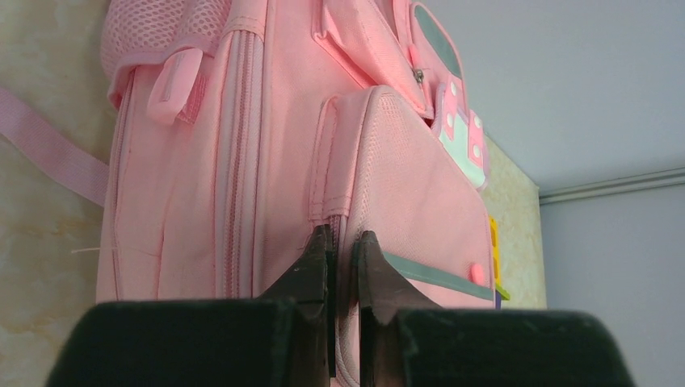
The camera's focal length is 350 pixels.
The range from the camera to the spot at pixel (x=476, y=147) is thirteen inches.
From the camera's viewpoint, the farther of the spot at pixel (x=653, y=256) and the spot at pixel (x=563, y=243) is the spot at pixel (x=563, y=243).
The depth of the spot at pixel (x=351, y=207) is six inches.
From the spot at pixel (x=351, y=207) to the spot at pixel (x=178, y=61) it is four inches.
